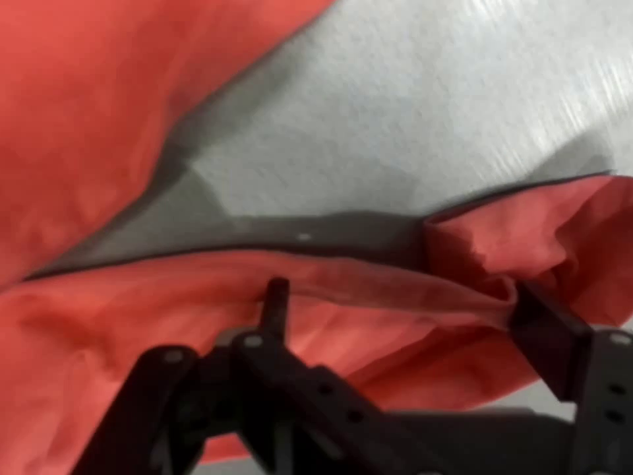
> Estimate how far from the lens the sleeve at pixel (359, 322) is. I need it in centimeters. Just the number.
17.2
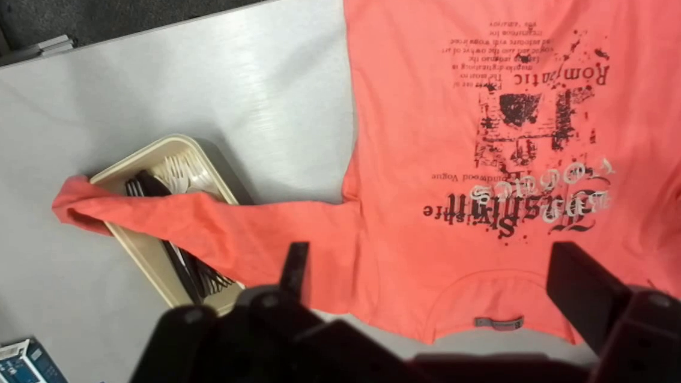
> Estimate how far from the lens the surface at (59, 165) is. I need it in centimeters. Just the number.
53.8
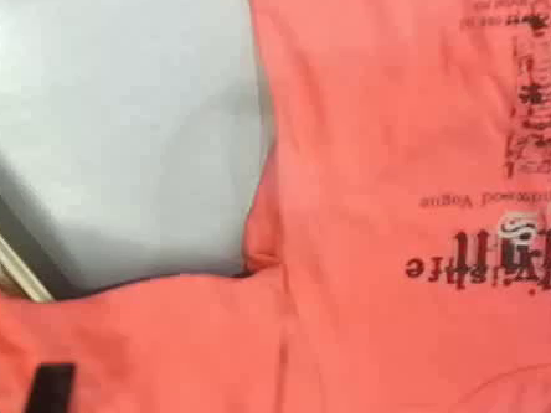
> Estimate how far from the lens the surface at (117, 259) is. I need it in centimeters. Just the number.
56.1
